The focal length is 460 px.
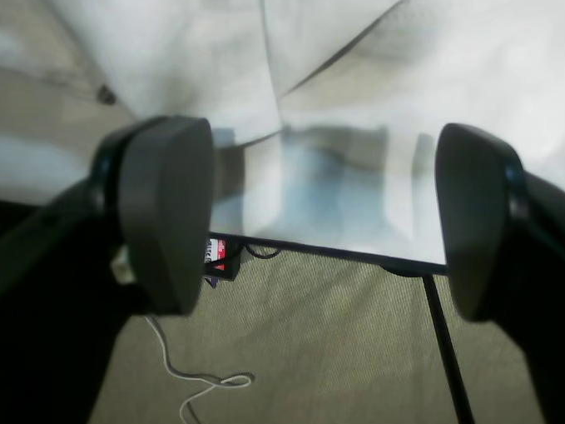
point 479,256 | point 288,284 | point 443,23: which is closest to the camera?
point 479,256

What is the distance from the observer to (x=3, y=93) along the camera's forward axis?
0.530 feet

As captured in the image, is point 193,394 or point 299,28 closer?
point 299,28

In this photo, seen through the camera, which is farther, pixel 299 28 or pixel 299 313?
pixel 299 313

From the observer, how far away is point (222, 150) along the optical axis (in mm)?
158

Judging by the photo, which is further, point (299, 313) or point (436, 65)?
point (299, 313)

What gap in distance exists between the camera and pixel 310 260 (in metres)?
0.998

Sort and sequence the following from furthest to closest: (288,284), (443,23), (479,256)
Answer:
(288,284)
(443,23)
(479,256)

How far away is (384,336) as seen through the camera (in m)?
1.055

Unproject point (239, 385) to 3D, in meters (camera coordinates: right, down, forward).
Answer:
(-0.105, 0.431, 1.175)

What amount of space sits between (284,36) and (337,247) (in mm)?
76

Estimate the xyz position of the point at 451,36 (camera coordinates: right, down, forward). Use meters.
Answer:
(0.053, -0.055, 0.136)

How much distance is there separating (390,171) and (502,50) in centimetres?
5.2

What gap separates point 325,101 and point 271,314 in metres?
0.962

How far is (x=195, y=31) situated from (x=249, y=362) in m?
1.089

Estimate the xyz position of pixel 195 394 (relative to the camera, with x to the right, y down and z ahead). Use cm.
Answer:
(-21.9, 46.2, 120.6)

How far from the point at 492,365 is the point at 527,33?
108.1 centimetres

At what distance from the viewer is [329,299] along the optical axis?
1034mm

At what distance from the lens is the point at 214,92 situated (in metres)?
0.145

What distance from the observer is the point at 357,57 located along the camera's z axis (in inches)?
5.64

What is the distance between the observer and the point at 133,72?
0.141m

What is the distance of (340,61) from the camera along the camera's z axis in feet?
0.474

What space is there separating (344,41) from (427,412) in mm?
1186
